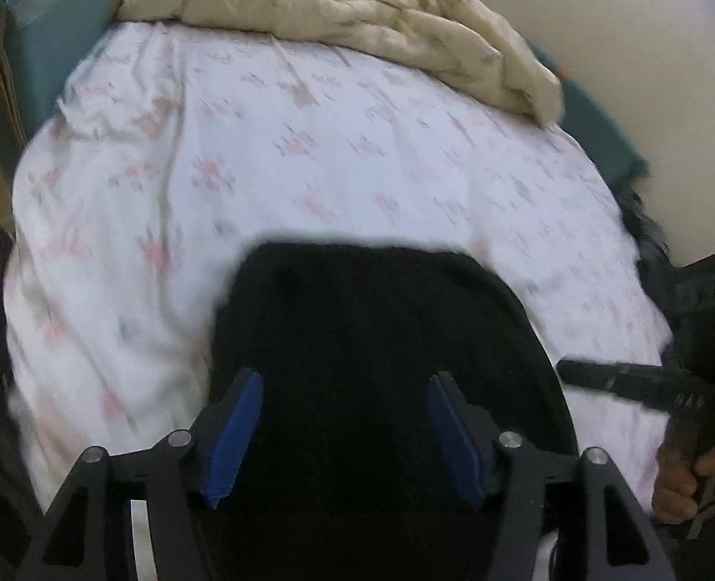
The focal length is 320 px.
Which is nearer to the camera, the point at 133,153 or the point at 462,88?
the point at 133,153

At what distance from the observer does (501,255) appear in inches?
14.68

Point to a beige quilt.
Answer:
(342,18)

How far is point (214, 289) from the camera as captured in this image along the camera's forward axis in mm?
211

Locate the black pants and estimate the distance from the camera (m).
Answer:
[368, 335], 0.208 m

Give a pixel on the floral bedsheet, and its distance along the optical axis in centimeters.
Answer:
(238,158), 27.6 centimeters

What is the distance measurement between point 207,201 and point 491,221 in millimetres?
346

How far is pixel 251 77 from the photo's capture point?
352mm

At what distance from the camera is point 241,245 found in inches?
9.34

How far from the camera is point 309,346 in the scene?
0.633 ft

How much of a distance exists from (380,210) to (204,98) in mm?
245

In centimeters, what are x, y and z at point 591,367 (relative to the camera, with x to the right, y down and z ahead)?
(15.3, 4.9, 16.3)

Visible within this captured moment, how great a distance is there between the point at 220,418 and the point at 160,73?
1.402 ft

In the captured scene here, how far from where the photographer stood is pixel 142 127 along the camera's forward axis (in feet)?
0.775

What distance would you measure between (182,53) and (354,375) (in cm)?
49.6

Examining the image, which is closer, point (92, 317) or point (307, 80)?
point (92, 317)

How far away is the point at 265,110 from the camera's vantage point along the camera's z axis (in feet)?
1.069

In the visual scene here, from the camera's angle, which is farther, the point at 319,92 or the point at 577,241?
the point at 577,241

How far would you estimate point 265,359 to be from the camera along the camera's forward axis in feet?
0.594

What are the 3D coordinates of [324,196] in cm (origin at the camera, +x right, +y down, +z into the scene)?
(-3.1, -9.0, 29.8)
